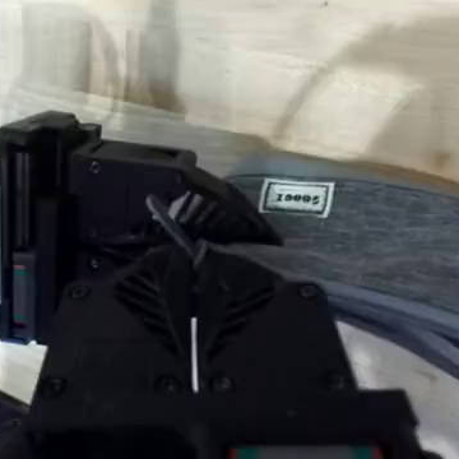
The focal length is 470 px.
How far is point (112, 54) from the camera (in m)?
0.314
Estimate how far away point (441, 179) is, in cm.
25.4
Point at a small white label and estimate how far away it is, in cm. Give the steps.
Pixel: (291, 196)
Opposite edges: (261, 195), (332, 200)
Span in the image = √((332 - 261)² + (200 - 195)²) = 71 px
Physical span ≈ 3.6 cm
Distance = focal length × physical span / span in the image = 470 × 3.6 / 71 = 23.8 cm
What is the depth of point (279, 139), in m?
0.284
